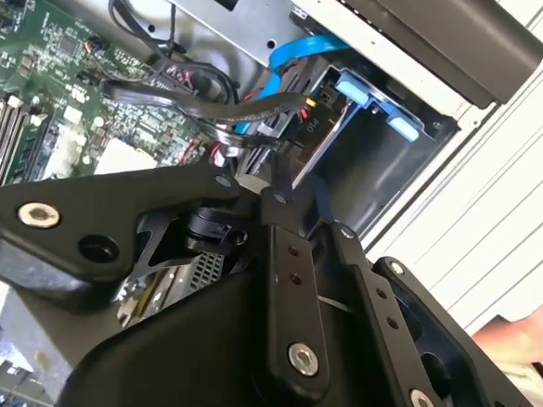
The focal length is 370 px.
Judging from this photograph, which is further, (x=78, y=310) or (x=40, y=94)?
(x=40, y=94)

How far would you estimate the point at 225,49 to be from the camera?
308 mm

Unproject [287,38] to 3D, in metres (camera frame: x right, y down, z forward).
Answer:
(0.010, -0.100, 0.220)

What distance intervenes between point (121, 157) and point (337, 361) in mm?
312

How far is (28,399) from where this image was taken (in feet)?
1.119

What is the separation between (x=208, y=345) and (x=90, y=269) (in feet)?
0.083

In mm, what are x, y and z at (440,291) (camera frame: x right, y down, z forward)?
(193, 101, 417)

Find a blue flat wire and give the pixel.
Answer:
[294,57]

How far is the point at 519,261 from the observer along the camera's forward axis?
15.57 inches

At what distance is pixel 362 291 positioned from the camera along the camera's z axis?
3.61 inches

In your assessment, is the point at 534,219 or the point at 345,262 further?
the point at 534,219

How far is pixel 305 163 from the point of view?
0.654ft

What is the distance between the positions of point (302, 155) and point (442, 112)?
0.234 feet

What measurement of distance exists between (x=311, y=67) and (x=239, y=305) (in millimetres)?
141

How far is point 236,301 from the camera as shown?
82 millimetres

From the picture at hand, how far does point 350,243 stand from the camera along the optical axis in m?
0.119

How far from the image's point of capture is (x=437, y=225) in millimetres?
378

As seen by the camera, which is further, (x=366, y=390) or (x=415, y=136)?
(x=415, y=136)
